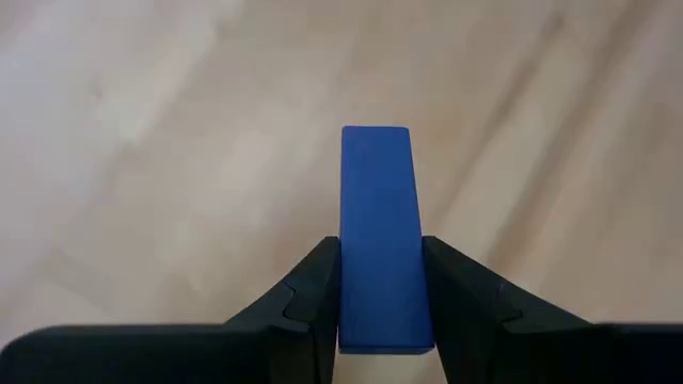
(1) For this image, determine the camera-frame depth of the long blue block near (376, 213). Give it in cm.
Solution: 10.6 centimetres.
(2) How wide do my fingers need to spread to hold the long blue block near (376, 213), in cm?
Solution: 2.4 centimetres.
